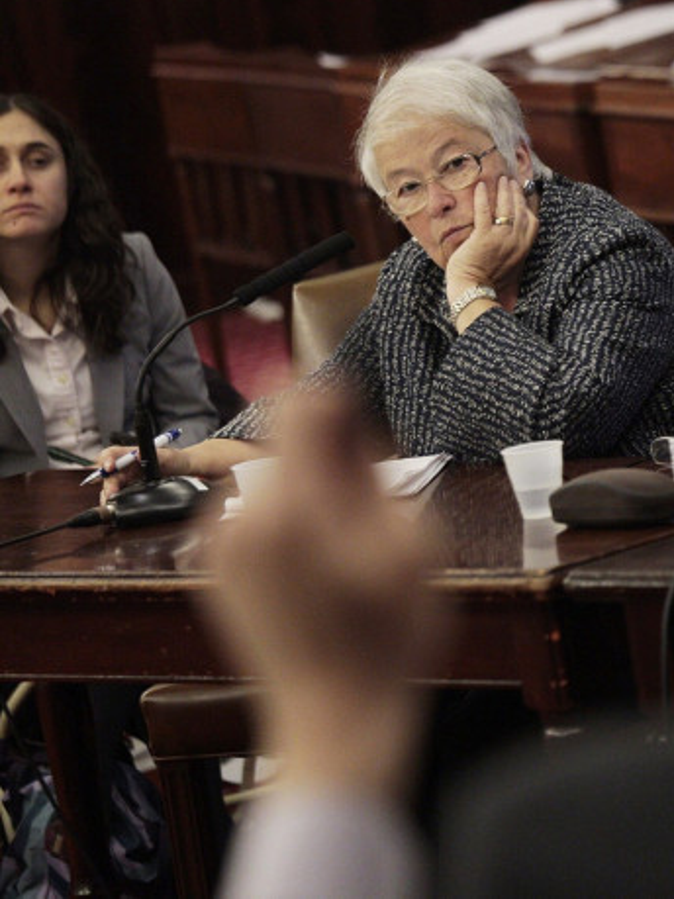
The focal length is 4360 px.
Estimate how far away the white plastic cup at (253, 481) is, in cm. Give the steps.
Edges: (244, 461), (244, 505)
True size ≈ 5.4 cm
Size in pixels = 505 - 461 = 44 px
Depth = focal length · true size / size in pixels = 4360 · 5.4 / 44 = 535.1 cm
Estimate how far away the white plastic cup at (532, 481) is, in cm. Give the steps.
Edges: (534, 441), (533, 521)
True size ≈ 9.2 cm
Size in pixels = √((534 - 533)² + (521 - 441)²) = 80 px
Depth = focal length · true size / size in pixels = 4360 · 9.2 / 80 = 501.4 cm
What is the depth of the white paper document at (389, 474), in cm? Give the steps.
Edges: (233, 484), (448, 462)
True size ≈ 27.8 cm
Size in pixels = √((448 - 233)² + (484 - 462)²) = 216 px
Depth = focal length · true size / size in pixels = 4360 · 27.8 / 216 = 561.1 cm
